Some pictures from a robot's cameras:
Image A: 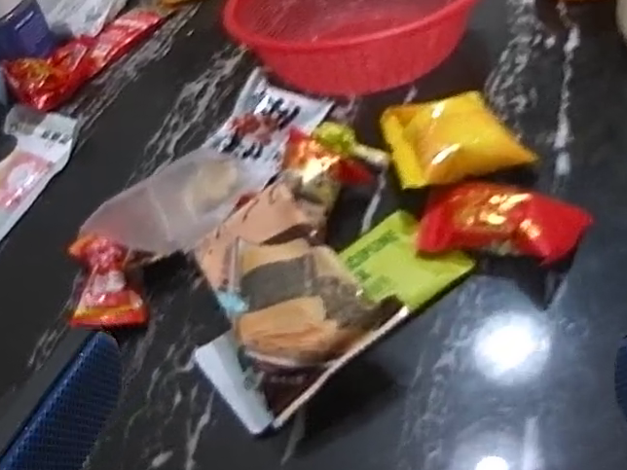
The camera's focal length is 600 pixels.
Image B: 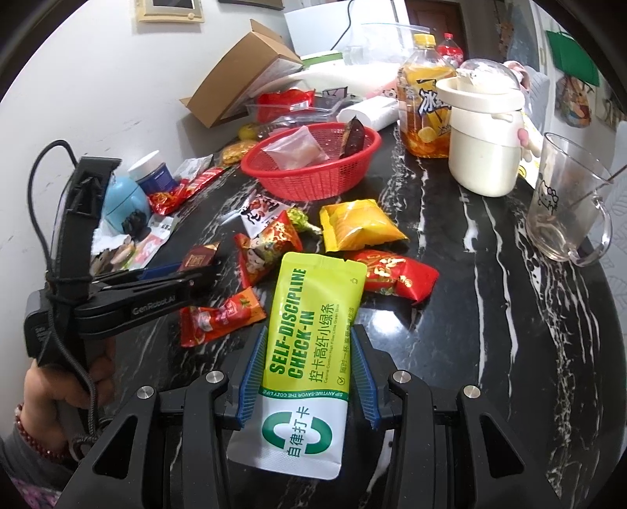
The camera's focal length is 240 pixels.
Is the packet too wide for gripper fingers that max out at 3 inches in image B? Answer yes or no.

no

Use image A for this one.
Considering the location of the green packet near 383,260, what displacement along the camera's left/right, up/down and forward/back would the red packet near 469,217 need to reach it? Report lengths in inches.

left 1.6 inches, then down 0.8 inches, then forward 0.1 inches

